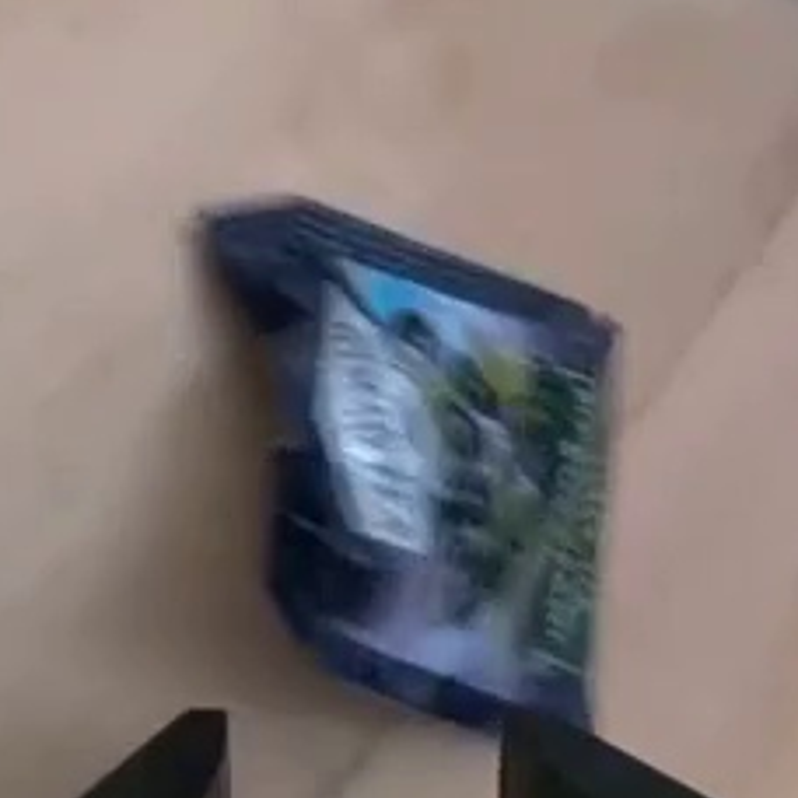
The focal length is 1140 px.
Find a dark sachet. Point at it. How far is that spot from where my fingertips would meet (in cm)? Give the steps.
Where the fingertips would meet: pixel (373, 768), depth ≈ 11.0 cm
Dark sachet: pixel (442, 365), depth ≈ 13.4 cm
Forward = object depth - fingertip depth = 13.4 - 11.0 = 2.4 cm
Right of the fingertips ≈ 1.0 cm
Down from the fingertips ≈ -4.3 cm
Distance = sqrt(forward^2 + right^2 + down^2) = sqrt(2.4^2 + 1.0^2 + (-4.3)^2) = 5.0 cm
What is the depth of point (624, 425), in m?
0.176
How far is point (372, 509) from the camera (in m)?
0.124
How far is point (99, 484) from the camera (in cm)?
12.7
